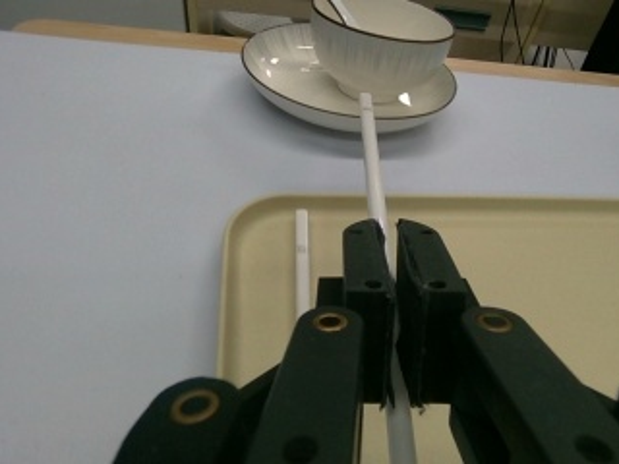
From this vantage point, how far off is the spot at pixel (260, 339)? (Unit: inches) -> About 7.4 inches from the camera.
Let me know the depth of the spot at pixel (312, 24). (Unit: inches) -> 12.5 inches.
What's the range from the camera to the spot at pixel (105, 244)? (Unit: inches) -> Roughly 8.7 inches.
